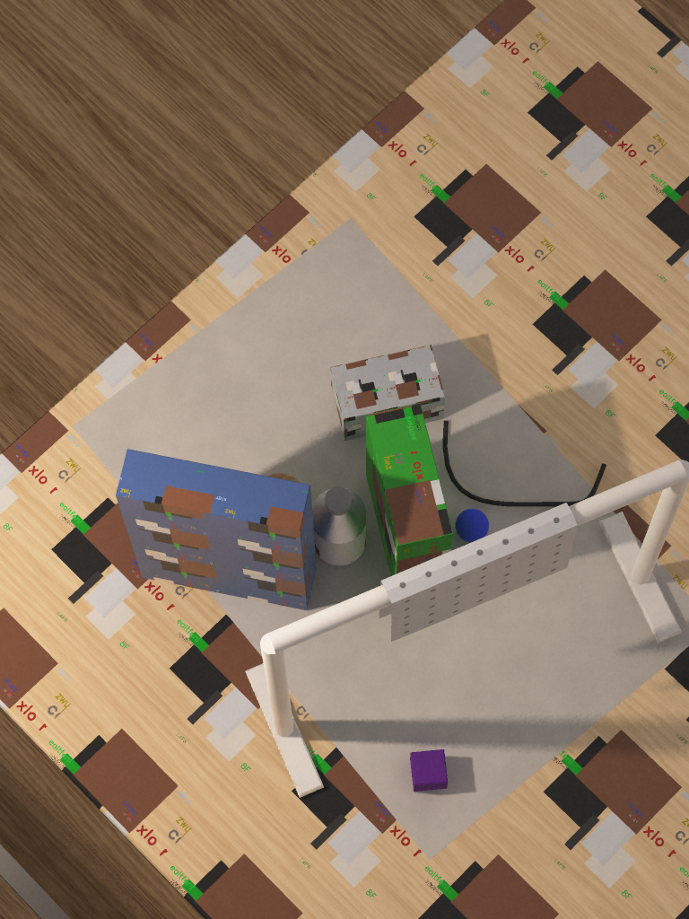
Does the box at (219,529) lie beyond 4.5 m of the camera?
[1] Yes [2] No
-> [2]
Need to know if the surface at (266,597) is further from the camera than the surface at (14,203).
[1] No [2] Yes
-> [1]
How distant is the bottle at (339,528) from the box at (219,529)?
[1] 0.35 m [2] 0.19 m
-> [2]
